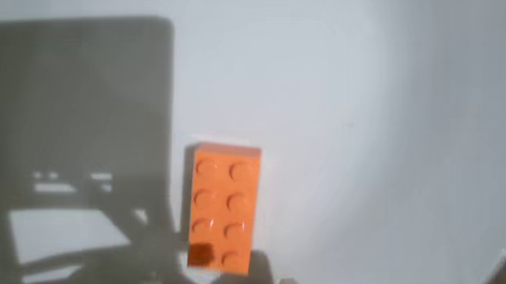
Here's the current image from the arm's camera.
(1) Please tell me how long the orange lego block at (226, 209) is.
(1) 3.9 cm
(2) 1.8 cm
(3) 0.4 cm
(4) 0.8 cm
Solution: (1) 3.9 cm
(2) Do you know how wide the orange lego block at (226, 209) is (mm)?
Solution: 20 mm
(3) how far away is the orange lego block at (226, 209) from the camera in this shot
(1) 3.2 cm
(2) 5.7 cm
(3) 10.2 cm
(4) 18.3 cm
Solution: (3) 10.2 cm
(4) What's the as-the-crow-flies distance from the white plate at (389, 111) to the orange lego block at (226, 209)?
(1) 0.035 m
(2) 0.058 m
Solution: (2) 0.058 m
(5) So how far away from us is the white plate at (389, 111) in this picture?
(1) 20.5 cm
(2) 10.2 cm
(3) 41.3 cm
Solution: (2) 10.2 cm
